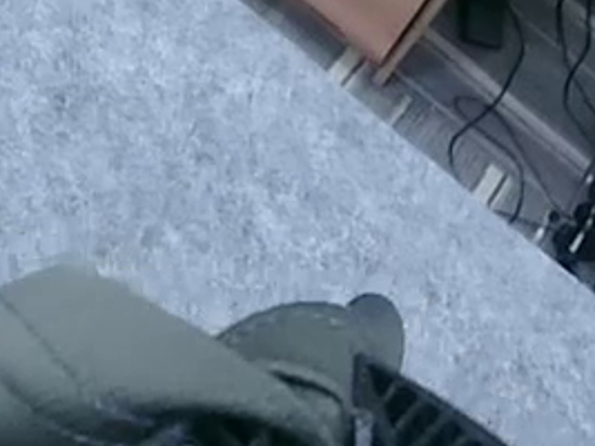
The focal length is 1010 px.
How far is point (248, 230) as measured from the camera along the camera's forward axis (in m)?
0.315

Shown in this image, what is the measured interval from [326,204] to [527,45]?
1.035 metres

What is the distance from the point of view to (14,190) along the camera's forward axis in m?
0.299

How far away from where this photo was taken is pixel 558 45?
4.298 feet

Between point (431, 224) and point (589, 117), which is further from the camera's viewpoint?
point (589, 117)

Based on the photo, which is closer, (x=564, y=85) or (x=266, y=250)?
(x=266, y=250)

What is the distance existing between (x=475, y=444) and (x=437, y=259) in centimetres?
22.0

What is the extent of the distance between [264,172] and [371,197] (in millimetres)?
36

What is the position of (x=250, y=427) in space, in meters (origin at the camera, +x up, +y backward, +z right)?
(-0.024, -0.120, -0.005)

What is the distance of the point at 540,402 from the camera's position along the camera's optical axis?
323mm

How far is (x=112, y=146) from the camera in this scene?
313mm

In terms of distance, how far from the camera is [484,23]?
1272mm

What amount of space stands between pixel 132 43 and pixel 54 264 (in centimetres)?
7.9

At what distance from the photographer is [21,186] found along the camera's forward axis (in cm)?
30.0

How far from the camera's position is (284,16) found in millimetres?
1186

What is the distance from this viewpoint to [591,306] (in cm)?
34.0

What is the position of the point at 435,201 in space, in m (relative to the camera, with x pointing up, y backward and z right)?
(0.007, -0.338, 0.046)

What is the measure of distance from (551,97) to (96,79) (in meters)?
1.039

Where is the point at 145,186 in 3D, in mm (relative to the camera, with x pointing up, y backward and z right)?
(11, -311, -45)

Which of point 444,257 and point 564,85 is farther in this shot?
point 564,85

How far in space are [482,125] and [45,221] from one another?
38.82 inches
